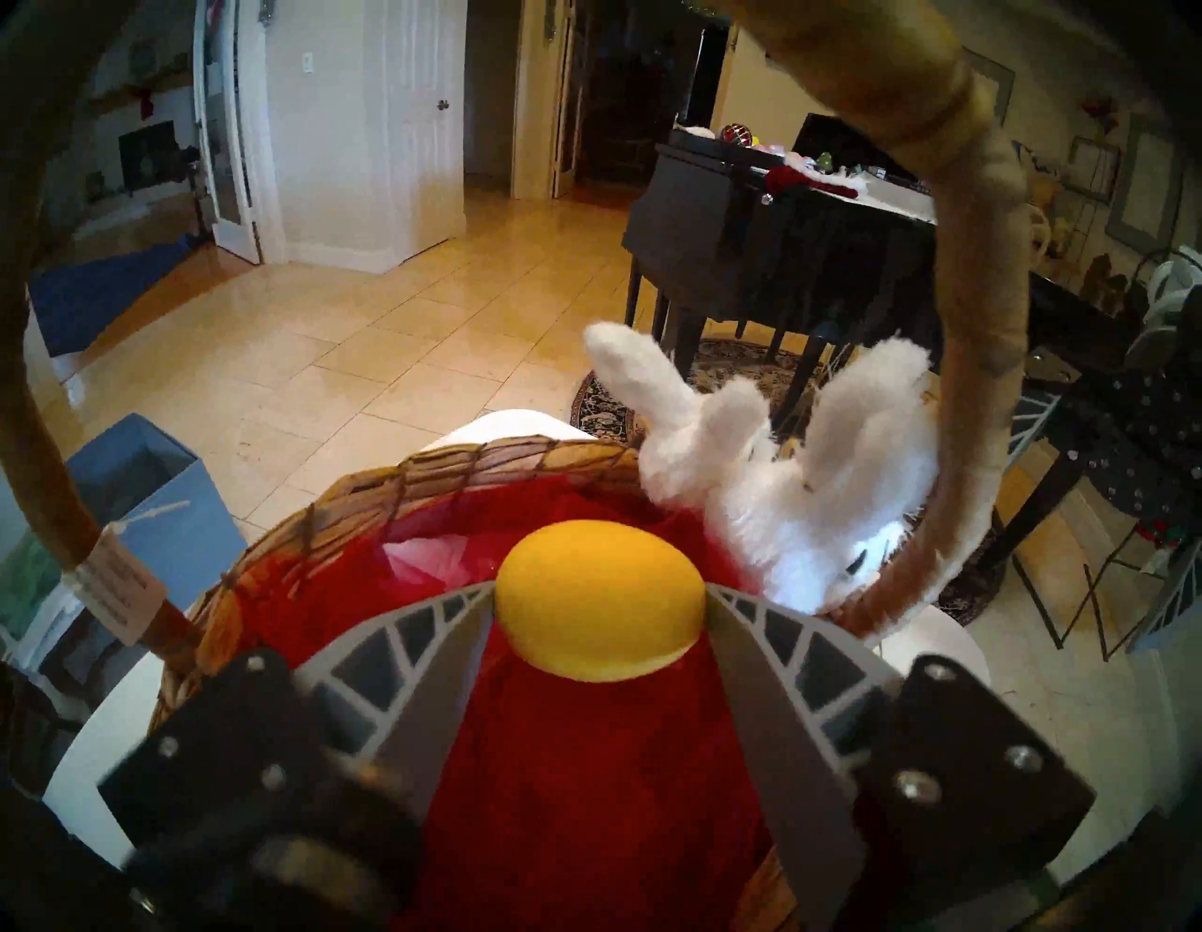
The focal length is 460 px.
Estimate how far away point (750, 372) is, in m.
2.203
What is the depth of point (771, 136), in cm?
226.1
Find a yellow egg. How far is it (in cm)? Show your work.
Location: (598, 603)
Opposite edges: (495, 597), (704, 605)
Size in the image = sqrt((704 - 495)^2 + (605 - 597)^2) = 209 px
Actual size: about 5.1 cm
Distance = focal length * actual size / size in the image = 460 * 5.1 / 209 = 11.2 cm
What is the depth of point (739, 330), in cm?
254.4
